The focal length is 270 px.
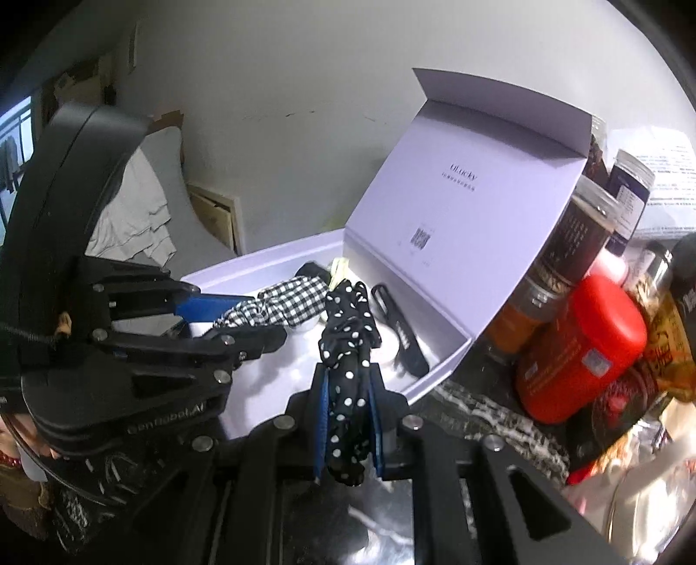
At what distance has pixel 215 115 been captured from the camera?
625mm

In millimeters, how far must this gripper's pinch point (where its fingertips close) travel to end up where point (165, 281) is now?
118

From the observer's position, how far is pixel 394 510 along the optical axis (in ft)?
0.56

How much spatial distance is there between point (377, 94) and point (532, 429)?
55.0 centimetres

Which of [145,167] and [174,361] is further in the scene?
[145,167]

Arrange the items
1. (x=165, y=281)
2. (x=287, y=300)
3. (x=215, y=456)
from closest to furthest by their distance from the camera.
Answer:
(x=215, y=456), (x=165, y=281), (x=287, y=300)

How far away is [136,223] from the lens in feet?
2.00

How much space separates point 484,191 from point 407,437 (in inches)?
9.91

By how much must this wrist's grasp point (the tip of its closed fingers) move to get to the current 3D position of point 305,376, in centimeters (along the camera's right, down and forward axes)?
(-4.2, 3.9, 12.9)

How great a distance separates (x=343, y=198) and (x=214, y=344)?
492 mm

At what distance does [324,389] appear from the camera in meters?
0.10

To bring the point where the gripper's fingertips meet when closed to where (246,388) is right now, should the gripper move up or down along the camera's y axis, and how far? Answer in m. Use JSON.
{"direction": "down", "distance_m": 0.050}

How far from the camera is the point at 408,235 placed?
290mm

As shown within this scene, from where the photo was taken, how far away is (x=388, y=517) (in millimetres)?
165

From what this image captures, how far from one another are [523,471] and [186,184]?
1.28m

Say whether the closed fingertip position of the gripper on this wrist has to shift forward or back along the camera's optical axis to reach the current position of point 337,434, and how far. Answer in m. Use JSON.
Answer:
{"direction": "back", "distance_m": 0.036}

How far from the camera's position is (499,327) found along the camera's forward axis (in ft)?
0.90

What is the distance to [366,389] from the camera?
0.340 ft

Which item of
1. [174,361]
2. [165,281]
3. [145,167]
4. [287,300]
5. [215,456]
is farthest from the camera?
[145,167]

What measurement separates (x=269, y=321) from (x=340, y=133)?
1.491ft

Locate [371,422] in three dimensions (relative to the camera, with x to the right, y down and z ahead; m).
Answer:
(0.009, 0.044, 0.089)

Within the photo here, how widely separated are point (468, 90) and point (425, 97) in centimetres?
14.5

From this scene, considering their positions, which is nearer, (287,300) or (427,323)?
(287,300)

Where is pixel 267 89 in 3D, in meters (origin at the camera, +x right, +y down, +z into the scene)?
(-0.190, -0.513, 0.477)

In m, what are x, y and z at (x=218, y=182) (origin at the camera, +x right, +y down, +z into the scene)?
(-0.446, -0.416, 0.797)

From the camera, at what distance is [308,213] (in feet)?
2.06

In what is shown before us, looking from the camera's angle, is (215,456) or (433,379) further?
(433,379)
